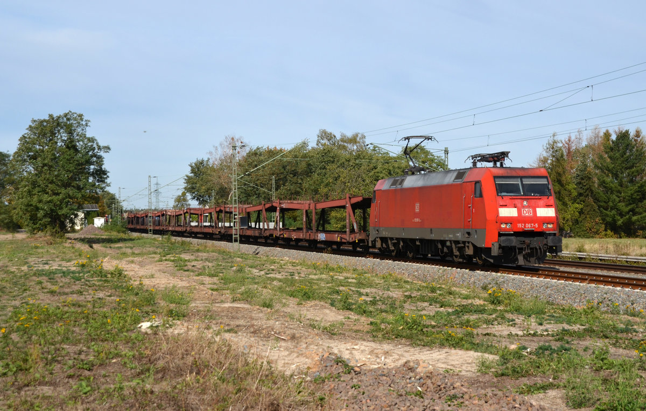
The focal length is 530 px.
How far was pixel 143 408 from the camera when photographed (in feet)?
22.0

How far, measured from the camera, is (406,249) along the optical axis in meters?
27.1

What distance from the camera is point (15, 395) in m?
6.88

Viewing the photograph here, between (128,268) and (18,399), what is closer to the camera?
(18,399)

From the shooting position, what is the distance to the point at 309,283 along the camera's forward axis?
18281 millimetres

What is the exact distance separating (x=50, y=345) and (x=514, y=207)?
54.4ft

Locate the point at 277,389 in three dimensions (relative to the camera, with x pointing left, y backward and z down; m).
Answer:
(0.62, -7.23, 2.52)

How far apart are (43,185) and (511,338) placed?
3939 cm

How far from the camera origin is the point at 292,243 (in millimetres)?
44969

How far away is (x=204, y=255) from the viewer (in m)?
30.9

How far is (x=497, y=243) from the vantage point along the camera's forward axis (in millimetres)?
19969

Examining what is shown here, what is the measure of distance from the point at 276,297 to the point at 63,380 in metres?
8.05

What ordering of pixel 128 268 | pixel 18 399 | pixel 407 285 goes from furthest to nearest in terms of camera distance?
pixel 128 268
pixel 407 285
pixel 18 399

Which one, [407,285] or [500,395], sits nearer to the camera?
[500,395]

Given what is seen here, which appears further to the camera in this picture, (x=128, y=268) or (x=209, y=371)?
(x=128, y=268)

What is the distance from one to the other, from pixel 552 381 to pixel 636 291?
8.31 m

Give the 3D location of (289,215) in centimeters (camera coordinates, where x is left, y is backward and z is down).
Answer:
(406, -6394, 120)

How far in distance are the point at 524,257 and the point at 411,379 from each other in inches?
565

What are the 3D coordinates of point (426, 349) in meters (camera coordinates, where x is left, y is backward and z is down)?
(-1.95, -10.03, 2.74)

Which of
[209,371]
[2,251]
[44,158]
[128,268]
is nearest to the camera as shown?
[209,371]

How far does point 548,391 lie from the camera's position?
7.63 metres

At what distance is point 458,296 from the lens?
15969 mm

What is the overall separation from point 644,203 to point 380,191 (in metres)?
43.3
